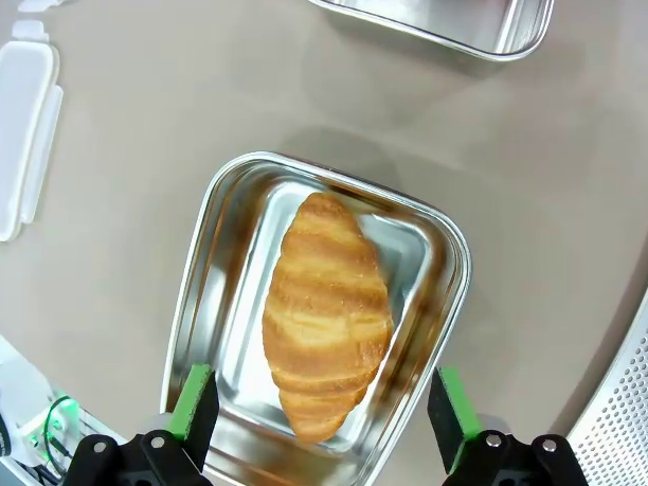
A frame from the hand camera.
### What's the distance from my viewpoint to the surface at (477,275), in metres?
0.208 metres.

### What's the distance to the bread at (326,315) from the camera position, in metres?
0.182 metres.

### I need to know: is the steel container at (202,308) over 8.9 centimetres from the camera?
Yes.

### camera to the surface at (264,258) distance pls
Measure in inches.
8.9 inches.

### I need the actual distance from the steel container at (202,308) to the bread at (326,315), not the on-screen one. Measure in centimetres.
7.2 centimetres.

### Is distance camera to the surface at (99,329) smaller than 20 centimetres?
No.

